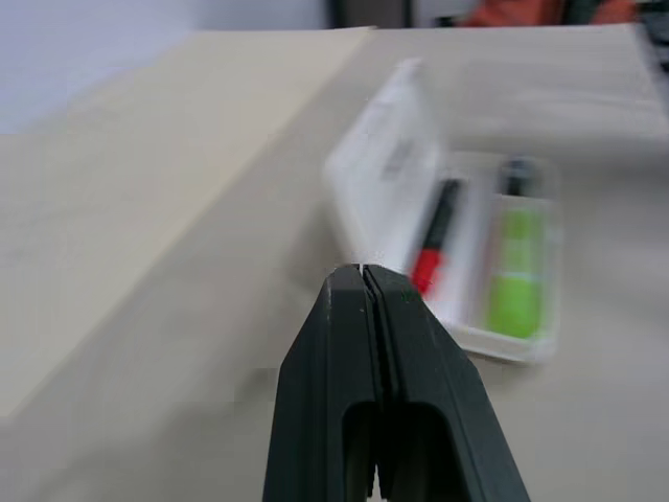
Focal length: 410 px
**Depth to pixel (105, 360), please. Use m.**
Approximately 0.237 metres.

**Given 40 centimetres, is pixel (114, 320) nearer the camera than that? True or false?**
True

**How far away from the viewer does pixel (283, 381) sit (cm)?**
6.3 centimetres from the camera.

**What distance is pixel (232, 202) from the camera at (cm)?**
Roughly 35.5 centimetres.

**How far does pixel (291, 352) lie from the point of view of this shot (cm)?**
Estimated at 6.8 centimetres.

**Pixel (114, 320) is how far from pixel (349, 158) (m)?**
Looks like 0.188 metres.

